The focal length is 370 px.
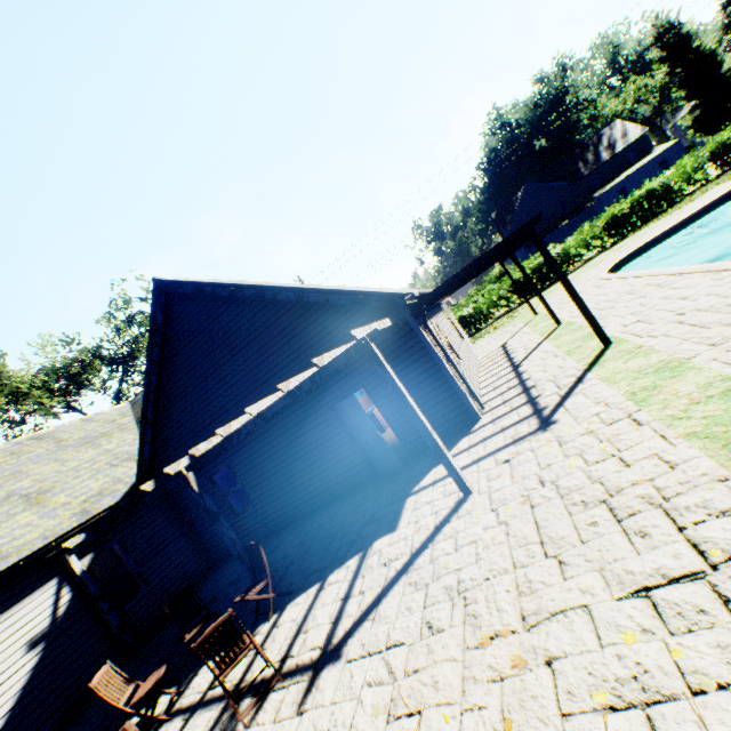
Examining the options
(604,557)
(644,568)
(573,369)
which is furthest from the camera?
(573,369)

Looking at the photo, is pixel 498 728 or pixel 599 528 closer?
pixel 498 728

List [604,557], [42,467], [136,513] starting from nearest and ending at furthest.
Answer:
[604,557]
[136,513]
[42,467]

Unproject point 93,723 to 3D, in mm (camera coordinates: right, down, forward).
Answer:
(-5136, 6751, 6891)

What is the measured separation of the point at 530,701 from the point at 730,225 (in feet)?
67.8

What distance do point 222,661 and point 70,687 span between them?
6.94 metres

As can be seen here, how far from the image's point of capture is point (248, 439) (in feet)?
35.3

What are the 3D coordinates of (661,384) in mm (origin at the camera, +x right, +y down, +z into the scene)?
(4270, 272, 5266)

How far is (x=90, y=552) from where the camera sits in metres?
9.64

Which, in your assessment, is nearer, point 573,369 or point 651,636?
point 651,636

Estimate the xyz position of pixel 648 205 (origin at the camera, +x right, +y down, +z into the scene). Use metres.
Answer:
(16.92, -9.60, 21.88)

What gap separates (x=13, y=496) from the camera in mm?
10547

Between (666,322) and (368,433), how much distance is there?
262 inches

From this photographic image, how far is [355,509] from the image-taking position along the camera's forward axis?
8.48m

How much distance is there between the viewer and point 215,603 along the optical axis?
8680mm

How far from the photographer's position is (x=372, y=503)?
26.9 ft

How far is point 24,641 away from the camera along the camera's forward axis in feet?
25.8

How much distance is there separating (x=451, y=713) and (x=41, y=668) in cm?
983

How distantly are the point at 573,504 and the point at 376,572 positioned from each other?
9.80 ft

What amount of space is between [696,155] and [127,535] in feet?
107

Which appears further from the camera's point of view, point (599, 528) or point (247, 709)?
point (247, 709)

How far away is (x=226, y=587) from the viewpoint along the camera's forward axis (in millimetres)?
9227

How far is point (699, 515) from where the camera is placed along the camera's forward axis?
3094mm
